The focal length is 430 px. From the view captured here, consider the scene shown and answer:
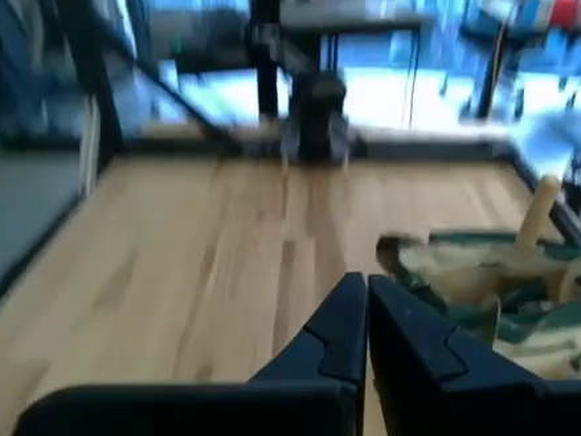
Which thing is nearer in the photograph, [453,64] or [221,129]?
[221,129]

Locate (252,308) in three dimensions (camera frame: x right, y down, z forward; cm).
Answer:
(-4.3, 10.4, 50.7)

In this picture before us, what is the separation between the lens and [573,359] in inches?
12.67

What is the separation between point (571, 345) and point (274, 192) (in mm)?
478

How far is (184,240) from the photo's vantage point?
2.003 ft

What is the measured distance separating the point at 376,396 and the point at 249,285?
204 mm

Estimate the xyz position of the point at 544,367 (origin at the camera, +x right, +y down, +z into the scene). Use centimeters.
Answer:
(20.1, 11.9, 32.2)

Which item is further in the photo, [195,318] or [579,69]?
[579,69]

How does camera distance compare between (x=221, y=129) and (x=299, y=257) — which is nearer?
(x=299, y=257)

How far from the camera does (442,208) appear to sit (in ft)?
2.16

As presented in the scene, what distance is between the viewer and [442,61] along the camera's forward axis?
10.825 ft

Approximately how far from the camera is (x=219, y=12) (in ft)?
4.38

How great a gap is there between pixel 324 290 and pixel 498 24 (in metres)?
2.46

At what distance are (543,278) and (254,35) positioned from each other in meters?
0.73

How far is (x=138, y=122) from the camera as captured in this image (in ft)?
2.88

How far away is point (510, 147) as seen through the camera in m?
0.78

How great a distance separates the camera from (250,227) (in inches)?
24.79
